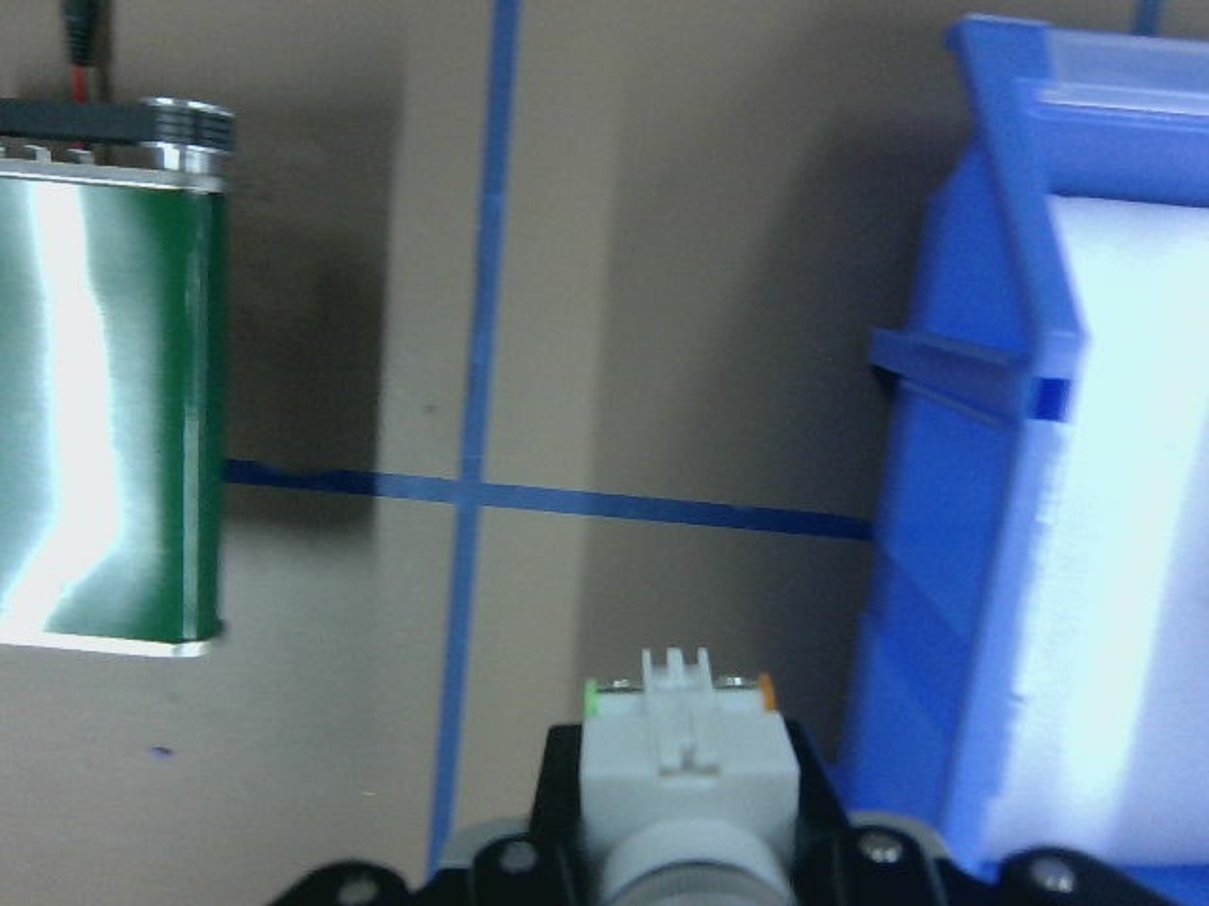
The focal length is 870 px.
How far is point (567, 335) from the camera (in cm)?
34.9
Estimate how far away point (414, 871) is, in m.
0.400
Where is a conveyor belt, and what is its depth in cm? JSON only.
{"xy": [104, 406], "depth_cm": 28.5}
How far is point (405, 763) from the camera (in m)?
0.389
